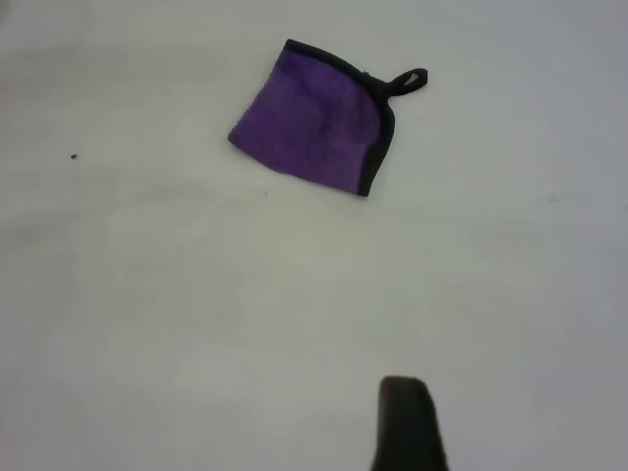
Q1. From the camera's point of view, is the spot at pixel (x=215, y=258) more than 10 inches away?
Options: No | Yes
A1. Yes

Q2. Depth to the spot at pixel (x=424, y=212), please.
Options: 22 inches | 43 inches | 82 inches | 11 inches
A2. 22 inches

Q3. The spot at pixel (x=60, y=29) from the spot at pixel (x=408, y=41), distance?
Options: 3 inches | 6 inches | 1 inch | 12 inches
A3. 12 inches

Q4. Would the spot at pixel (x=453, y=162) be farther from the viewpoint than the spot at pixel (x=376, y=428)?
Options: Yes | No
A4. Yes

